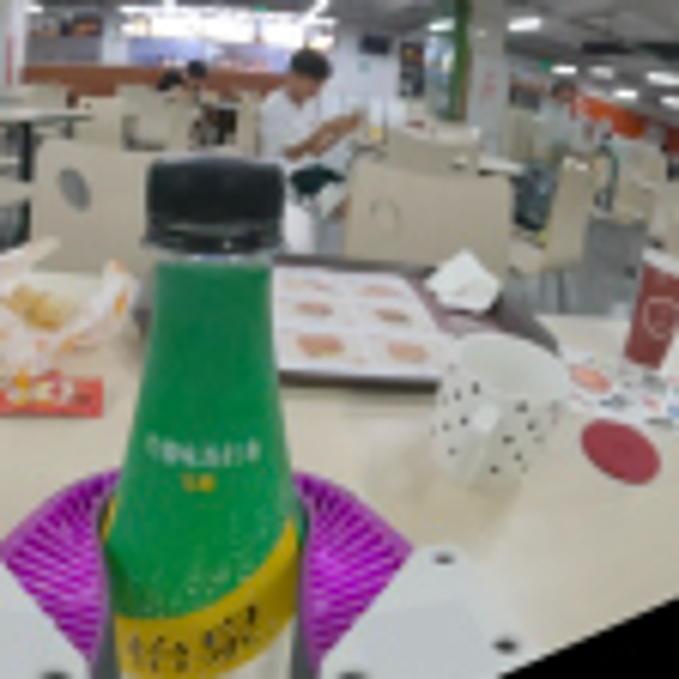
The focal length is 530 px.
Query: Is the distance from the camera to the red can at (657, 318) greater than the distance to the white patterned paper cup at (500, 421)?
Result: yes
Query: Order point (336, 384) and the bottle at (209, 445) by distance to the camera: which is closest?
Result: bottle at (209, 445)
Query: How far is point (178, 500) from me, looking through this camera in meters? A rough figure will do. Leave out the unit.
Result: 0.09
Query: depth from camera for point (269, 518)
(in meters) A rough figure will do. Leave out the unit.
Result: 0.10
Query: depth from camera for point (609, 166)
(in meters) A rough figure will do. Leave out the unit.
Result: 5.05
Query: Tell me the distance from the camera to point (130, 190). (in meters) A rough figure will do. Leave out the unit.
Result: 0.76
Query: Say the depth of point (415, 63). (in meters) A rough figure will do. Leave out the unit.
Result: 7.34
